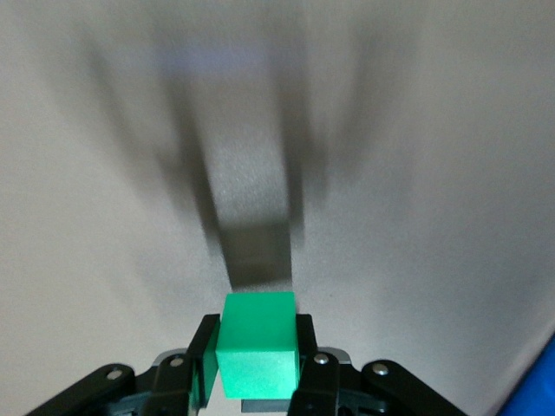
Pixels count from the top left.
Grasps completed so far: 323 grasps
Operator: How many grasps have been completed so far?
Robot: So far, 323 grasps have been completed.
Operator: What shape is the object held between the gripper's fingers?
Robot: It is a block shaped like a cube or short box.
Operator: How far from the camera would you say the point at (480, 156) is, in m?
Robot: Roughly 0.160m.
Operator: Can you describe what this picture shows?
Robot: A black robotic gripper holds a green block above a plain greyish surface marked by soft shadows, with a bit of something blue in the lower right corner.
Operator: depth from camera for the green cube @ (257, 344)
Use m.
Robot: Roughly 0.143m.
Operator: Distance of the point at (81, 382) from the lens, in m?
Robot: Roughly 0.105m.
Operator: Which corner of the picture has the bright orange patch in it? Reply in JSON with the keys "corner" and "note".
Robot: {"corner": "lower right", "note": "The patch there is blue, not orange."}
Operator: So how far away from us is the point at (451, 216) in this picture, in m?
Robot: Roughly 0.179m.
